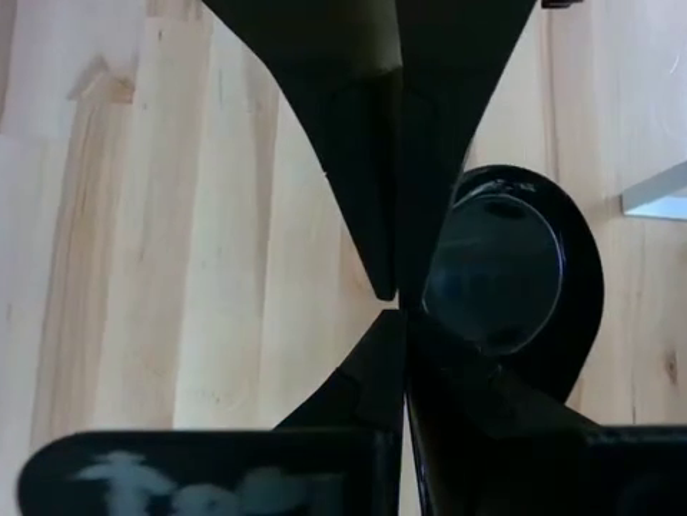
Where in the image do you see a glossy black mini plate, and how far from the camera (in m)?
(501, 273), 0.124 m

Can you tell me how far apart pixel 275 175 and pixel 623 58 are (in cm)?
26.0

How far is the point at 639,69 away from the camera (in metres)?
0.32

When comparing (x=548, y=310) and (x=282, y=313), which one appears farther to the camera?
(x=282, y=313)

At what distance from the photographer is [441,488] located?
79mm

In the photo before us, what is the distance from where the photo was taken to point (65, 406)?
266mm

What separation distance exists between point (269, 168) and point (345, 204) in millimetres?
205

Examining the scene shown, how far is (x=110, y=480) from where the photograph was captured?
35mm

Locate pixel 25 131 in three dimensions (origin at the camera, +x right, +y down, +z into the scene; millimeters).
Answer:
(-192, -77, 290)

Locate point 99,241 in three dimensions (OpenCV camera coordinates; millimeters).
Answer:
(-143, -10, 282)

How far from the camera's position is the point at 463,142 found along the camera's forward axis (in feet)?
0.27

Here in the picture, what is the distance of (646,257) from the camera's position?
295 millimetres

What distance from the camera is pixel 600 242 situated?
0.968 ft

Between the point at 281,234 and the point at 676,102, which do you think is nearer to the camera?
the point at 281,234

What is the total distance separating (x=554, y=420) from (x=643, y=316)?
0.28 m

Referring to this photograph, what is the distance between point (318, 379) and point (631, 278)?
8.29 inches

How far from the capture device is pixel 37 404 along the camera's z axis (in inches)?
10.45
